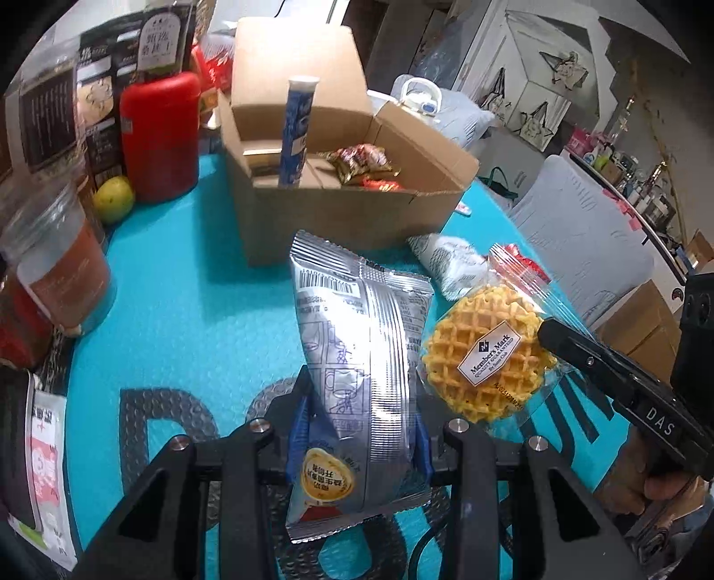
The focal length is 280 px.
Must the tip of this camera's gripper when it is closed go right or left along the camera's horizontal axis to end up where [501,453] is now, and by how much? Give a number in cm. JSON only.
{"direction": "right", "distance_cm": 4.4}

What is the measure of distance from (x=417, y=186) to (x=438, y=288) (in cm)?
15.5

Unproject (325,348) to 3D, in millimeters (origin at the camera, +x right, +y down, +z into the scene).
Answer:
(-10, 15, 88)

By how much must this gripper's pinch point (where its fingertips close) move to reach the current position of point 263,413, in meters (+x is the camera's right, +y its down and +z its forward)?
(-0.061, 0.040, 0.034)

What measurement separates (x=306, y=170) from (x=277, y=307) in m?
0.239

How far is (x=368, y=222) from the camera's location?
0.248m

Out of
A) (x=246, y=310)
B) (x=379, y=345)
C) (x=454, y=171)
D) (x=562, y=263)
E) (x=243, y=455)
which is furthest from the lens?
(x=562, y=263)

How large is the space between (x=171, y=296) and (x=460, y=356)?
22.9cm

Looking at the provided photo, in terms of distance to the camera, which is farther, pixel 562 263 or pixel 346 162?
pixel 562 263

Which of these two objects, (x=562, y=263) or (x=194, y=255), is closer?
(x=194, y=255)

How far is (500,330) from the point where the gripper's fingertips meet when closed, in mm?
93

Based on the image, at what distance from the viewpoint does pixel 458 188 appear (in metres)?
0.286

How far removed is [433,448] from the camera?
7.0cm

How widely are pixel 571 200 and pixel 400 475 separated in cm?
81.3

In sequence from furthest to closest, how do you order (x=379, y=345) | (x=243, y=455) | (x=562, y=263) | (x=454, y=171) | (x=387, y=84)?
1. (x=387, y=84)
2. (x=562, y=263)
3. (x=454, y=171)
4. (x=379, y=345)
5. (x=243, y=455)

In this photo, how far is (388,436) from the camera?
77 mm

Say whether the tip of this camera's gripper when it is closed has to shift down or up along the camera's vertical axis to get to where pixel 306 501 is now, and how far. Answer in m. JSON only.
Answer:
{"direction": "down", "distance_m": 0.034}

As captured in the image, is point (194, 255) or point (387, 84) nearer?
point (194, 255)

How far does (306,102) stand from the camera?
0.230 meters

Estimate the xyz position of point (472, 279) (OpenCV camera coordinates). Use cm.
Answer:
(11.6, -2.3, 25.5)

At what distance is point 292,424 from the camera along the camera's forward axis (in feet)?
0.254

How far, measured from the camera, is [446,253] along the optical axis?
25.9 cm

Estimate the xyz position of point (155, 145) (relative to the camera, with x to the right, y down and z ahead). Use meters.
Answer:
(-0.215, -0.169, 0.199)

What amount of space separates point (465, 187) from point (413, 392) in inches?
10.84

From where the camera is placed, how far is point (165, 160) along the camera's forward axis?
223 millimetres

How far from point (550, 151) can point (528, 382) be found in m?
2.890

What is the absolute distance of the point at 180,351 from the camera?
171 millimetres
